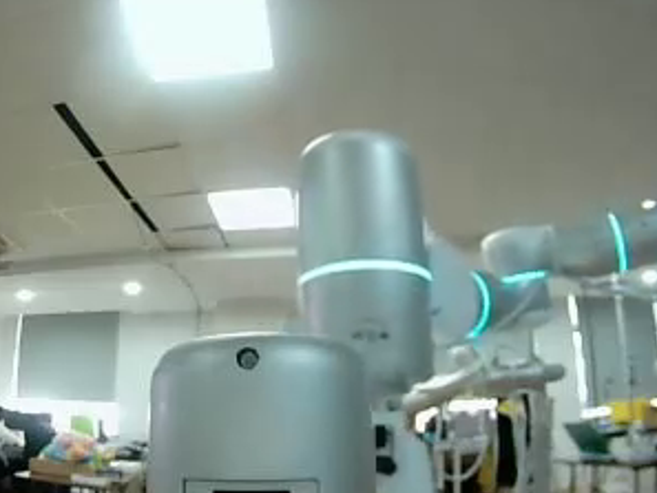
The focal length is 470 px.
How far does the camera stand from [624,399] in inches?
177.04

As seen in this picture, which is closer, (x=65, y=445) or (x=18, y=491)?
(x=65, y=445)

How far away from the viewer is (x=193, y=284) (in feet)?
15.63

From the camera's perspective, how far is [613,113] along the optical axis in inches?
99.02

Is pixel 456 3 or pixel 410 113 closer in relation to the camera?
pixel 456 3

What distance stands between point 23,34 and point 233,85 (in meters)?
1.10

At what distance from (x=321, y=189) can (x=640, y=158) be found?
358.6 cm

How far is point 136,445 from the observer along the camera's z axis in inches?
176.97

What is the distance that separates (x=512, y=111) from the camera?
8.540ft

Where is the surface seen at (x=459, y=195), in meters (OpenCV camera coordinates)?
(1.012, -0.412, 3.540)

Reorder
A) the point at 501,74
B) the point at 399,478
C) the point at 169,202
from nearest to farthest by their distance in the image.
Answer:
the point at 399,478, the point at 501,74, the point at 169,202

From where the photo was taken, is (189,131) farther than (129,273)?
No

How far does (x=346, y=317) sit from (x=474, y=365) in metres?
1.45

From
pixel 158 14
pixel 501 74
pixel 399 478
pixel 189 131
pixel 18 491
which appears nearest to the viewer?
pixel 399 478

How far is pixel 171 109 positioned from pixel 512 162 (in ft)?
7.38

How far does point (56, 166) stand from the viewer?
2.70 m

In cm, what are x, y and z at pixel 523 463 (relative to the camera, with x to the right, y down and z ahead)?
(101.8, 104.2, 204.2)

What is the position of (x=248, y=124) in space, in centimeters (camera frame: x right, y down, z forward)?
(-44.5, -71.8, 264.5)

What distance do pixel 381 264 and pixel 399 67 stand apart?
2.21m

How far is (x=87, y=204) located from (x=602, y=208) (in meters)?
4.29

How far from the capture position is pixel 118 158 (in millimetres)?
2749

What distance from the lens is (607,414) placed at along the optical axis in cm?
421.8

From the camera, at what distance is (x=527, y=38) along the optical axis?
2048 millimetres
